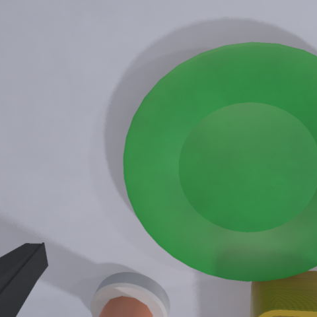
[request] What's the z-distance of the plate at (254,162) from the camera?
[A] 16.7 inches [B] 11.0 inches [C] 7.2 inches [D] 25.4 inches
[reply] [B]
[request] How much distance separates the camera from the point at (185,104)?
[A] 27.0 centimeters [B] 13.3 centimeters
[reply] [A]
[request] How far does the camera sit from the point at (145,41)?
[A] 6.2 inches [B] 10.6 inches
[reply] [B]
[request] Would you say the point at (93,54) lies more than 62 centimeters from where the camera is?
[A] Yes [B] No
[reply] [B]
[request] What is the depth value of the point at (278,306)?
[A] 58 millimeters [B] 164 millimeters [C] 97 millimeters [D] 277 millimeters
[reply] [D]
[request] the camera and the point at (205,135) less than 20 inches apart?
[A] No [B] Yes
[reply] [B]
